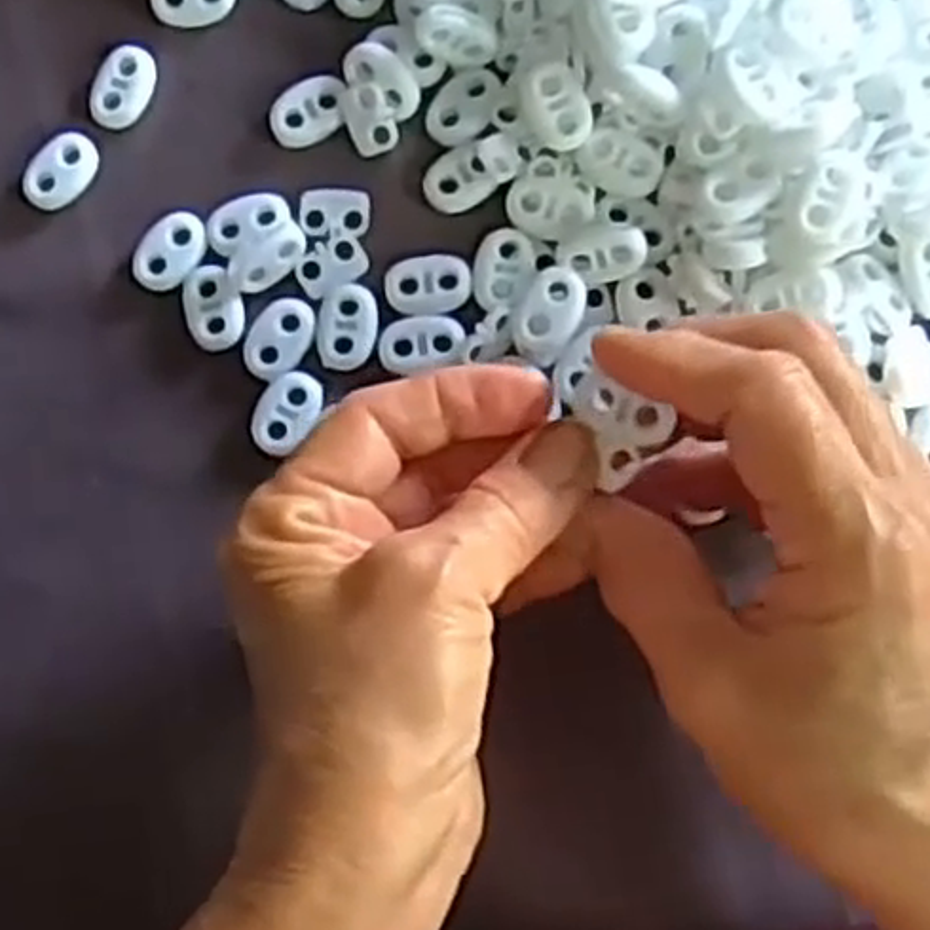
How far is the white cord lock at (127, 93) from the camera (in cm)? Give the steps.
Opposite edges: (122, 44), (122, 130)
Physical size ≈ 2.3 cm
Apparent size = 130 − 44 = 86 px
Focal length ≈ 1340 px
Distance from the camera = focal length × physical size ÷ apparent size = 1340 × 2.3 ÷ 86 = 35.8 cm
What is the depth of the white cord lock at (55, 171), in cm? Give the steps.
Opposite edges: (89, 138), (31, 206)
Physical size ≈ 2.4 cm
Apparent size = √((89 − 31)² + (206 − 138)²) = 89 px
Distance from the camera = focal length × physical size ÷ apparent size = 1340 × 2.4 ÷ 89 = 36.1 cm
